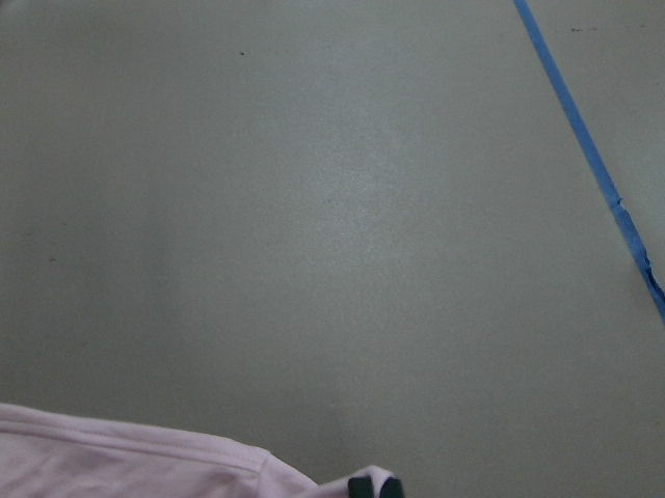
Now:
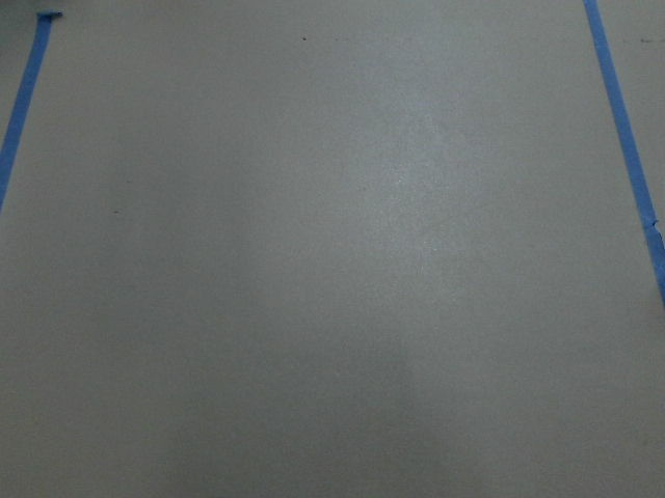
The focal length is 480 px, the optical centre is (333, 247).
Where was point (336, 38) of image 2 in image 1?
[275, 51]
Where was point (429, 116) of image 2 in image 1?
[384, 120]
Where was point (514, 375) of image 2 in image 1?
[516, 374]
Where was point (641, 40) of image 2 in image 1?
[572, 30]
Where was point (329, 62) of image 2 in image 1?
[272, 75]
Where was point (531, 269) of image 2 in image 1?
[512, 262]
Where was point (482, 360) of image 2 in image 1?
[481, 364]
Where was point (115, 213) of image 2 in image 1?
[52, 260]
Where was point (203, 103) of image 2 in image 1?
[140, 129]
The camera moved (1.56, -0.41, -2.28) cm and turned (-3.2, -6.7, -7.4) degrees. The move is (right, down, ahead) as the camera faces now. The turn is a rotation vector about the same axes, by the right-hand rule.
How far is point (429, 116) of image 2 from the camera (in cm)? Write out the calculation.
Same point in image 1: (384, 120)
Lens distortion: small
Without the rotation = (384, 120) rotated by (3.2, 6.7, 7.4) degrees = (461, 99)
Parallax in x = 461 - 429 = 32 px
Pixels from centre = 461 - 333 = 128 px
Depth = (focal length * move right - pixels from centre * move ahead) / parallax = (480 * 1.56 - 128 * (-2.28)) / 32 = (748.8 - (-291.84)) / 32 = 1040.64 / 32 = 32.5 cm
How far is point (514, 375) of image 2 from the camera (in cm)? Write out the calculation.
Same point in image 1: (516, 374)
Lens distortion: small
Without the rotation = (516, 374) rotated by (3.2, 6.7, 7.4) degrees = (563, 378)
Parallax in x = 563 - 514 = 49 px
Pixels from centre = 563 - 333 = 230 px
Depth = (focal length * move right - pixels from centre * move ahead) / parallax = (480 * 1.56 - 230 * (-2.28)) / 49 = (748.8 - (-524.4)) / 49 = 1273.2 / 49 = 26.0 cm
